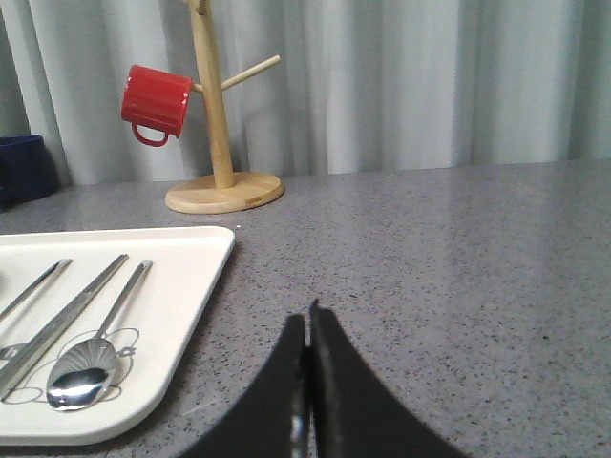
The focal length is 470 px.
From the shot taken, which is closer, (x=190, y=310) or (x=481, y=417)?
(x=481, y=417)

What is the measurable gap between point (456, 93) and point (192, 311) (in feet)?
1.57

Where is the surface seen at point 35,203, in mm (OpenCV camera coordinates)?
(-349, -19, 620)

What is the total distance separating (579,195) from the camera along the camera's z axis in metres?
0.52

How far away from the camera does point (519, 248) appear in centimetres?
40.6

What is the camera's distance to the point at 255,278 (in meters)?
0.39

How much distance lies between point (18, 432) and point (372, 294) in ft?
0.75

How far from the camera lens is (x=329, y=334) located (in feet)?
0.33

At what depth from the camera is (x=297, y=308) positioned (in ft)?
1.10

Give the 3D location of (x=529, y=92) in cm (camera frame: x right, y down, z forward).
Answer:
(30.1, -16.7, 62.9)

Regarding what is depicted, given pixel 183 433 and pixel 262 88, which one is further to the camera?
pixel 262 88

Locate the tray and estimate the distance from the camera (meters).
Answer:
(174, 315), 0.336 meters

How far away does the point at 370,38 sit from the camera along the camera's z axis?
0.62m

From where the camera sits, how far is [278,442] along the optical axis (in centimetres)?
6.4

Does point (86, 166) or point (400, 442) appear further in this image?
point (86, 166)

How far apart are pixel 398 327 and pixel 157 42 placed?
51.2 cm

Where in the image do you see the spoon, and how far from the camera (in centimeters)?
(88, 367), 27.2 centimeters

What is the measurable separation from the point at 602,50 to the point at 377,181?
0.33m

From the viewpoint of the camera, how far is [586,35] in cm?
60.6
